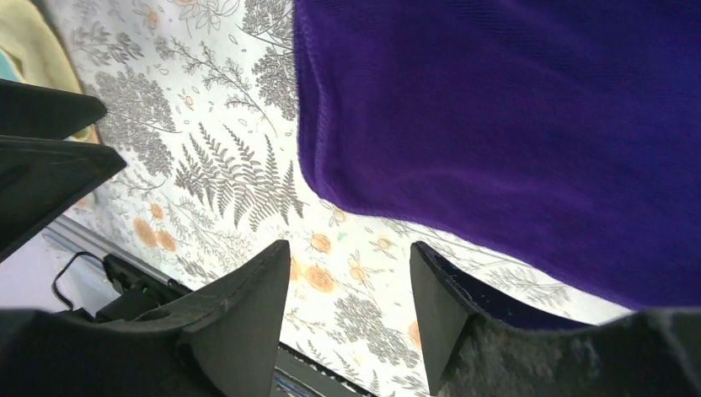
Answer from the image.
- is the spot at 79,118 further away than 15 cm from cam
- yes
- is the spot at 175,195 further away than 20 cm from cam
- yes
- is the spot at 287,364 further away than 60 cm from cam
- no
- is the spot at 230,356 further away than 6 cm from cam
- yes
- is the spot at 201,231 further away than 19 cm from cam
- yes
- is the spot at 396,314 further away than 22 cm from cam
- yes
